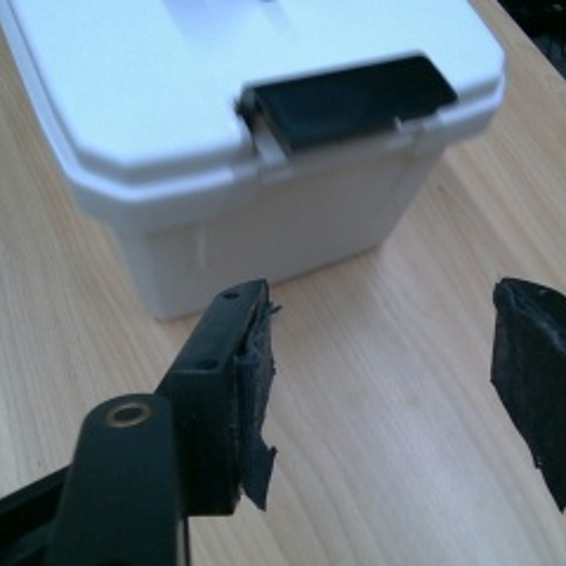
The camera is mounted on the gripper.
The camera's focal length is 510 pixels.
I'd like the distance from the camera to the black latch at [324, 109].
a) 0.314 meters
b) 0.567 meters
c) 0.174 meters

c

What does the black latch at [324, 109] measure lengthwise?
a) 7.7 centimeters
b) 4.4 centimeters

a

